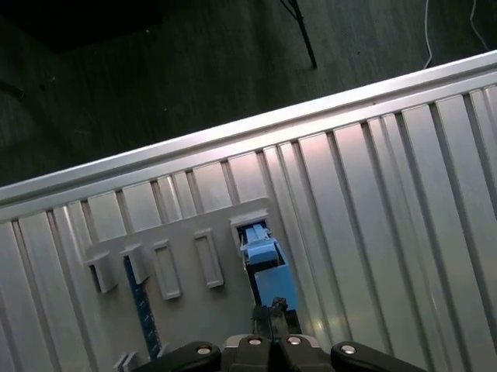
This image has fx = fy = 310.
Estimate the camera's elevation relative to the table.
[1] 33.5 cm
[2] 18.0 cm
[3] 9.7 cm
1
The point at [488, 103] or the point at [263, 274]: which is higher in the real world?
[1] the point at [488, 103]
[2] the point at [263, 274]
2
